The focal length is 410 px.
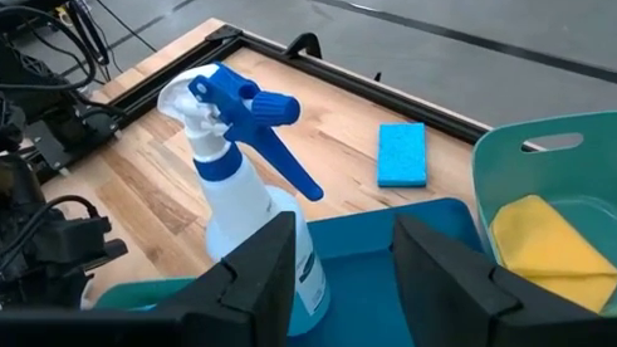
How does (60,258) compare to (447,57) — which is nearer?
(60,258)

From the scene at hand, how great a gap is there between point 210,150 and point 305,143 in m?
0.367

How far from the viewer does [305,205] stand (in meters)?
0.552

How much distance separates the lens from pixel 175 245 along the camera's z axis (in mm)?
550

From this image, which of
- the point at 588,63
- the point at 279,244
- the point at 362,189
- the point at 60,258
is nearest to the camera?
the point at 279,244

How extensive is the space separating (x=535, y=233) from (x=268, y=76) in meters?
0.518

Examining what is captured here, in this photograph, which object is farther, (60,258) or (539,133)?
(539,133)

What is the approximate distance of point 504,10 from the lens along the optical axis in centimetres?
228.2

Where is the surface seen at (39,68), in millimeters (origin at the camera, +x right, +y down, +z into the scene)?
(-407, -159, 607)

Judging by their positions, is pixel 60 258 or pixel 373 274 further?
pixel 373 274

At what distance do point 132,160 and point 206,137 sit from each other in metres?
0.483

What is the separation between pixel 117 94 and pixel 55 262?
1.695ft

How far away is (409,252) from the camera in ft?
0.291

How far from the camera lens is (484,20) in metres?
2.255

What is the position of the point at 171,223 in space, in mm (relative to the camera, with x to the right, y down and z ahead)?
(-192, 69, 576)

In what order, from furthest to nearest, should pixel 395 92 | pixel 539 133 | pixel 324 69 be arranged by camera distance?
pixel 324 69 → pixel 395 92 → pixel 539 133

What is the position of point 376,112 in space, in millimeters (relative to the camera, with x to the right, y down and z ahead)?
(107, -96, 642)

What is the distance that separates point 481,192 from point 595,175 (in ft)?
0.428

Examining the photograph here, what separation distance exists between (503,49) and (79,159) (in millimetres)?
2033

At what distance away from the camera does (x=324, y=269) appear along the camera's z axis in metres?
0.480

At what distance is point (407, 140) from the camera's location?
57.1 centimetres

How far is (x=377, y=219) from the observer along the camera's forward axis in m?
0.447

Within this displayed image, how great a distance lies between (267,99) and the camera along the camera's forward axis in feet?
0.670
